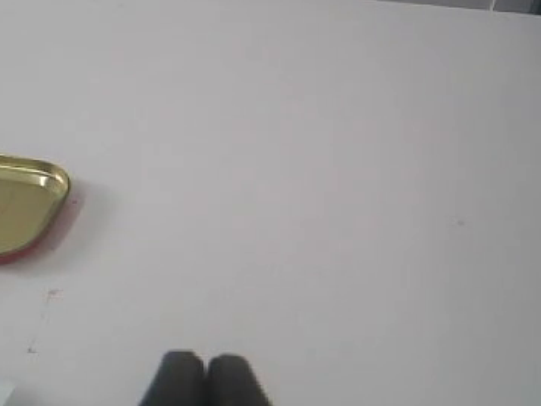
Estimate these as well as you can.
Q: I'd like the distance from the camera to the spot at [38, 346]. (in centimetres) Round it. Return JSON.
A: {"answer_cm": 33}
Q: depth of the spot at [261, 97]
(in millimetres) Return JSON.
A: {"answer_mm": 529}
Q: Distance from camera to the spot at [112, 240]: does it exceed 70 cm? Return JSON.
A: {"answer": false}
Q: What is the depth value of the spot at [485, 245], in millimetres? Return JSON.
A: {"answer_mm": 418}
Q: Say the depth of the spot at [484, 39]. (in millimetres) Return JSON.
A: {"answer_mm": 637}
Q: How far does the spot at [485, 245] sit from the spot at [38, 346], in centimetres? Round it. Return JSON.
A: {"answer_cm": 24}
